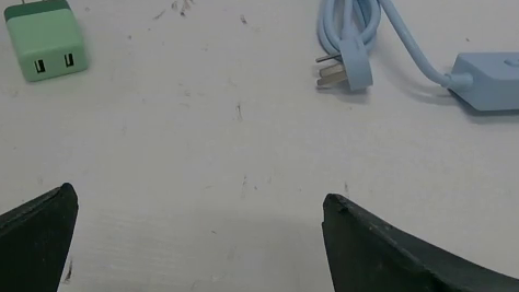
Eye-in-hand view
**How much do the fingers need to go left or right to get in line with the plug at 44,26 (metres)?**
It comes to 0.104 metres left.

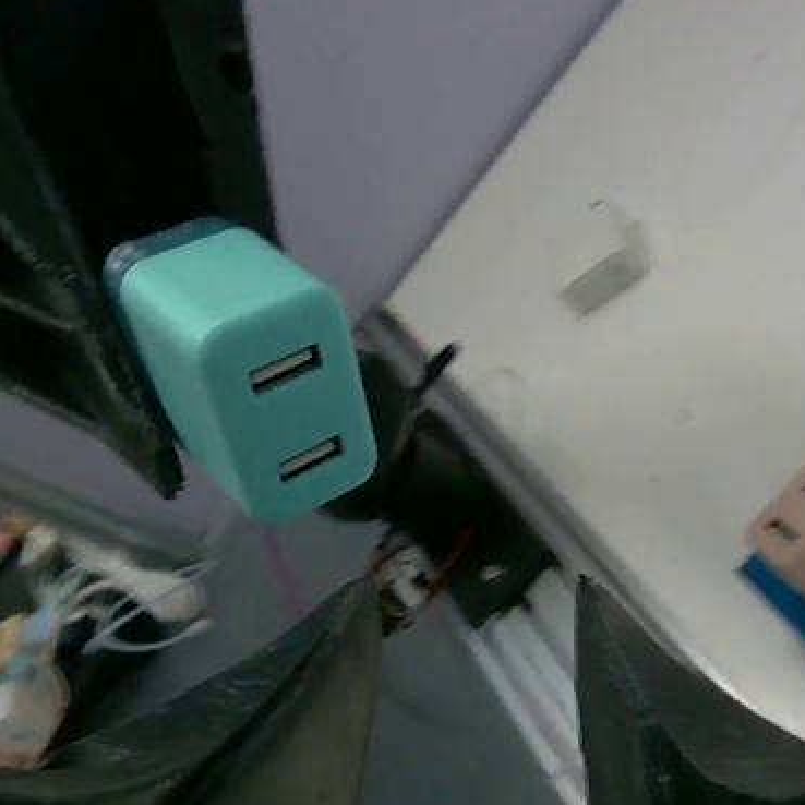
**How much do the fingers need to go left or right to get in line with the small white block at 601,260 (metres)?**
It comes to 0.065 metres right.

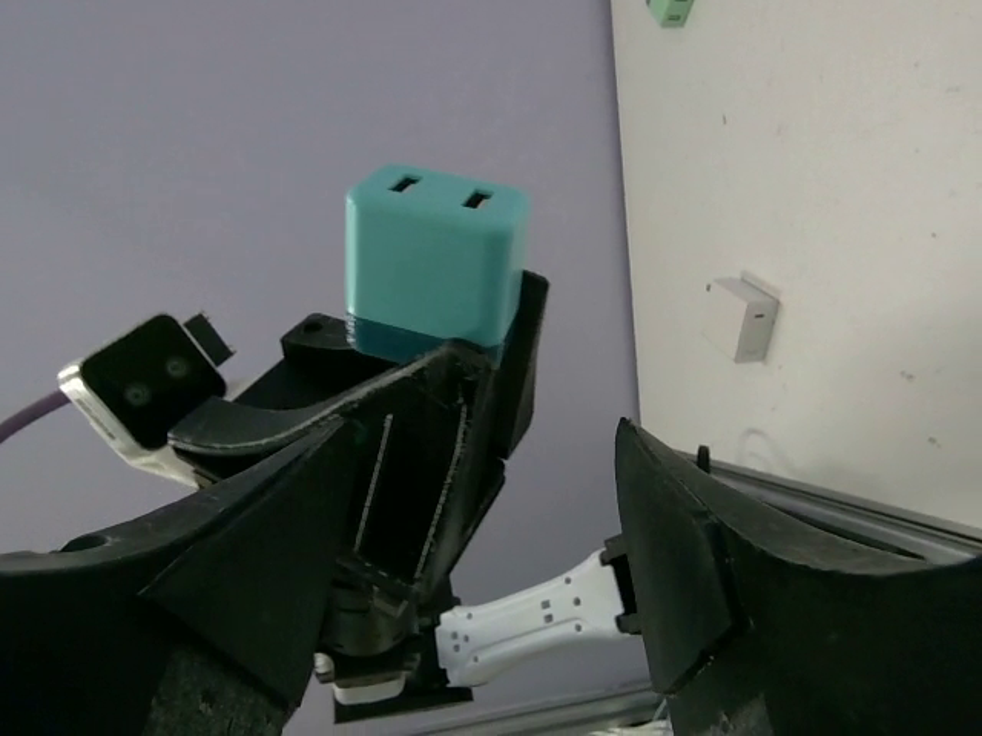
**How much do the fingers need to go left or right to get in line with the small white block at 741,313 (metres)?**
It comes to 0.194 metres right.

